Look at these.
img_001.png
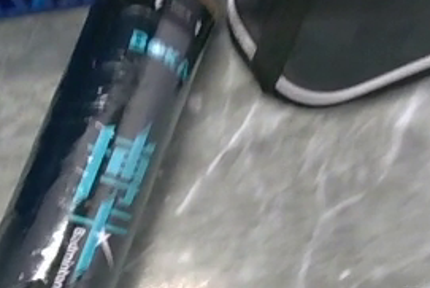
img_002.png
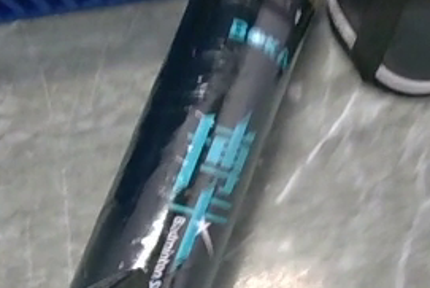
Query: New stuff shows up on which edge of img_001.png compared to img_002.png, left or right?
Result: right
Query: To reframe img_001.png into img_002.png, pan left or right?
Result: left
